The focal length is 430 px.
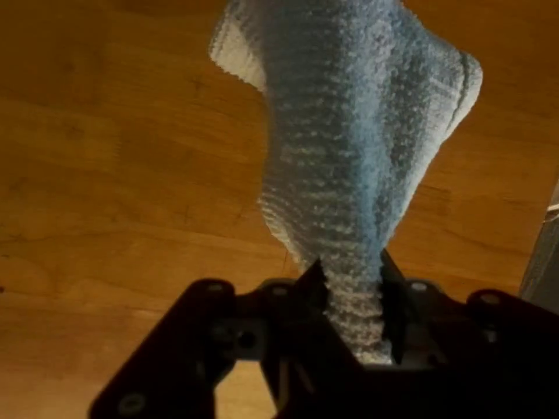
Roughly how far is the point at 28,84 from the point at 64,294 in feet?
0.55

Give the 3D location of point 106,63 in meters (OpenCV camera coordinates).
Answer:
(-0.128, -0.108, 0.314)

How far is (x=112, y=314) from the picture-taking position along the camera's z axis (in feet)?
1.19

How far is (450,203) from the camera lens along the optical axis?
390mm

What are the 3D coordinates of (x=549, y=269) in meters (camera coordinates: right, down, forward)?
(0.930, 0.208, 1.487)

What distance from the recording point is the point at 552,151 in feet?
1.29

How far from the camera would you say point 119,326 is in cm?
36.5

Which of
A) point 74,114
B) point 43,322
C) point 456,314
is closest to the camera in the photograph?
point 456,314

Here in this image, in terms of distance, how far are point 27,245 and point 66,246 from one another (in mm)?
29

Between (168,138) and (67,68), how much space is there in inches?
3.41

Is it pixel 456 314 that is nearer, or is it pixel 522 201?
pixel 456 314

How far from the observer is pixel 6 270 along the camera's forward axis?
1.115ft

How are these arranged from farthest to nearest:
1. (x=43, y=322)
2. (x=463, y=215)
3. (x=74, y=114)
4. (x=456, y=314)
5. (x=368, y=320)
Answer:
(x=463, y=215) → (x=43, y=322) → (x=74, y=114) → (x=368, y=320) → (x=456, y=314)

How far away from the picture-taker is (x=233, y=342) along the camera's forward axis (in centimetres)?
10.6

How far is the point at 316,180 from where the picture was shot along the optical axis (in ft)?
0.48

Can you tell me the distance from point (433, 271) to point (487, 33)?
210mm

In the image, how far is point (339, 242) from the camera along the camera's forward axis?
14.3 cm

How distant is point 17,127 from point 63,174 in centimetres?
4.6

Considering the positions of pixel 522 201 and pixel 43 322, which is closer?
pixel 43 322

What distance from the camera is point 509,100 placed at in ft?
1.22

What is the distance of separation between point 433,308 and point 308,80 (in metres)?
0.09

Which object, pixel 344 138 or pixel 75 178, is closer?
pixel 344 138

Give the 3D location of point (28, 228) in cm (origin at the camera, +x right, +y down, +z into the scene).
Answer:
(-19.9, 1.5, 33.4)
